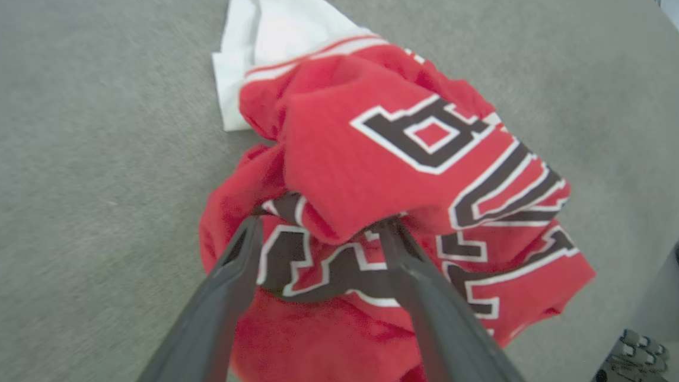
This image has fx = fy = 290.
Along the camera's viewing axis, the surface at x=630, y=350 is 21 cm out.
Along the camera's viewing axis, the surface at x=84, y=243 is 15 cm out.
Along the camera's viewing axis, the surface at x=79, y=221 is 15 cm out.
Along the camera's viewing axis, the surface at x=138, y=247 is 15 cm out.
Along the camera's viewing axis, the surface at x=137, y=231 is 16 cm out.
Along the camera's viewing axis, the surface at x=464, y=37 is 24 cm out.
